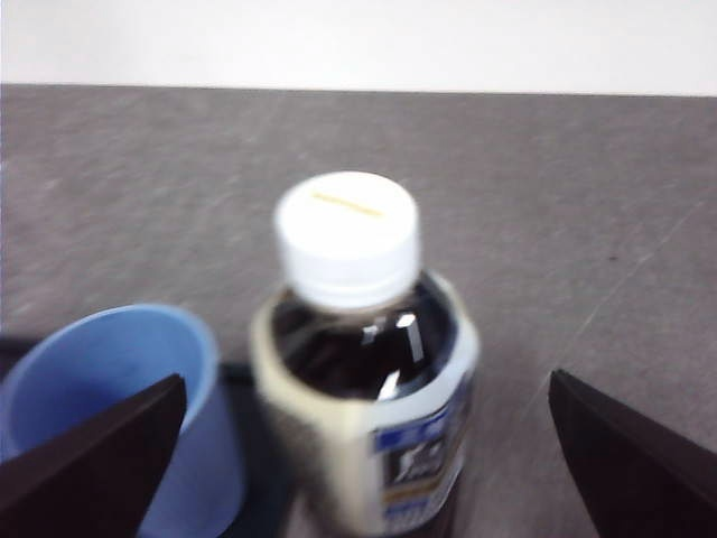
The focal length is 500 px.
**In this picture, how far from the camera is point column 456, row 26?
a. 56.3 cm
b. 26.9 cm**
a

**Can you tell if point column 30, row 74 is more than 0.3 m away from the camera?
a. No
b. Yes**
b

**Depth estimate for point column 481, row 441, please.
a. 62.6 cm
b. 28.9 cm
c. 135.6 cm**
b

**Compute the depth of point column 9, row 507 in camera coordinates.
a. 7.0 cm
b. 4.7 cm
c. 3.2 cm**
a

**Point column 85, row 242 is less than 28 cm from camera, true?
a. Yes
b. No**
b

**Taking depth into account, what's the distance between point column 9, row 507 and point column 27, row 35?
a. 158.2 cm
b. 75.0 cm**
b

